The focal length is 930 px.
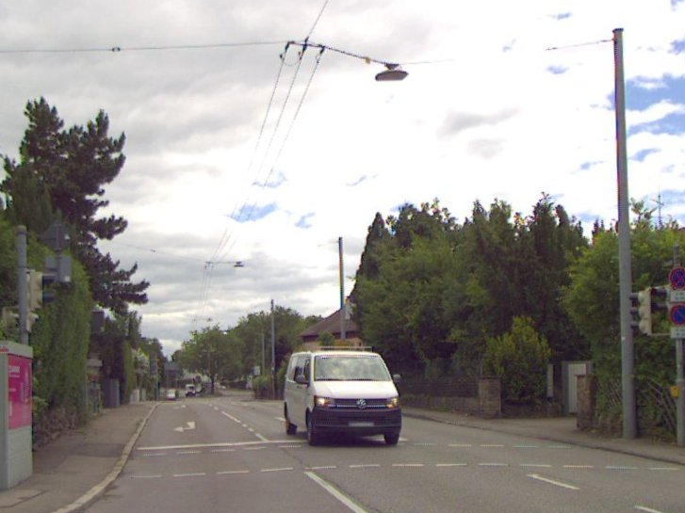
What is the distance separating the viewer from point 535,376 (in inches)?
1186

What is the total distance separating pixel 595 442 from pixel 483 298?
15446 mm

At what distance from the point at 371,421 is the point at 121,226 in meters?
26.9

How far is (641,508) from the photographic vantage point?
9.93 metres

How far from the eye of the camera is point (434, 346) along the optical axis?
36.7 meters

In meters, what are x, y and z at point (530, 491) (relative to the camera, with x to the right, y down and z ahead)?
(2.23, 2.72, 11.16)

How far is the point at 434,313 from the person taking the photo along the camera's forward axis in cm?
3737

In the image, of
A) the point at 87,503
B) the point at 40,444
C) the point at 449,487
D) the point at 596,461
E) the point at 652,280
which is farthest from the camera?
the point at 652,280

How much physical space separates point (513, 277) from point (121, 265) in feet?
62.6

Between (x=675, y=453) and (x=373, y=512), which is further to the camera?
(x=675, y=453)

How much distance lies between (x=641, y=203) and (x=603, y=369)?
3640mm

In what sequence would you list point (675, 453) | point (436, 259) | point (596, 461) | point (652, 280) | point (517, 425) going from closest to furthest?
point (596, 461) → point (675, 453) → point (652, 280) → point (517, 425) → point (436, 259)

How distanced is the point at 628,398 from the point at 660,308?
2495mm

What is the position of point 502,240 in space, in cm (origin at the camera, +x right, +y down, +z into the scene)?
(549, -46, 3317)

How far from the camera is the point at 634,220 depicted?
71.4 ft

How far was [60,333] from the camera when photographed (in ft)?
59.6

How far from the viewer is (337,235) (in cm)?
5035

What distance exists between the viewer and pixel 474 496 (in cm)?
1072

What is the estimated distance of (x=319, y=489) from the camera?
11485mm

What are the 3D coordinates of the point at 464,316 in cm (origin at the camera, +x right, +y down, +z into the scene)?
(453, 224, 3556)

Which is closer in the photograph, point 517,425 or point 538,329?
point 517,425

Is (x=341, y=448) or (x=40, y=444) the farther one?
(x=40, y=444)

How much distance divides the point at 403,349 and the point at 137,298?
12.4m
